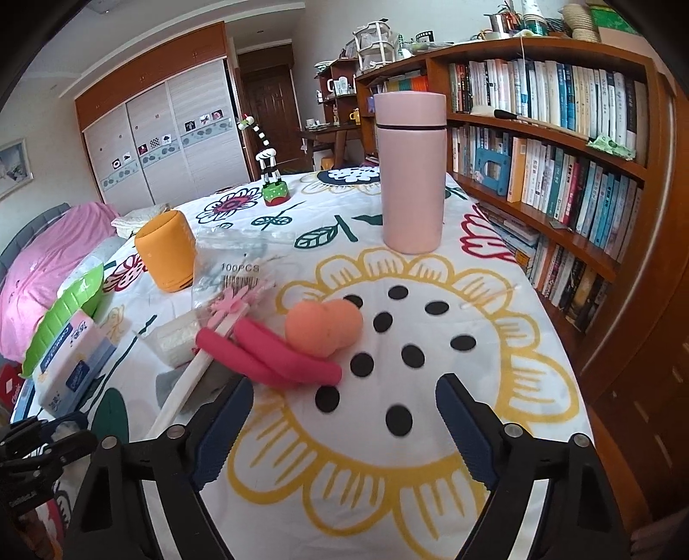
- Need to know how long the orange makeup sponge at 317,329 is before moving on. Answer in cm. Round it. Spell it out.
- five centimetres
- How much is the width of the orange makeup sponge at 317,329? Answer in cm. Round it. Spell it out.
- three centimetres
- Does the orange makeup sponge at 317,329 or the toy giraffe at 276,193 sit farther from the camera?
- the toy giraffe
- Tell me how far into the scene the pink tumbler at 410,119 sits, measured from the camera. Answer in cm. Round it. Spell it out.
- seventeen centimetres
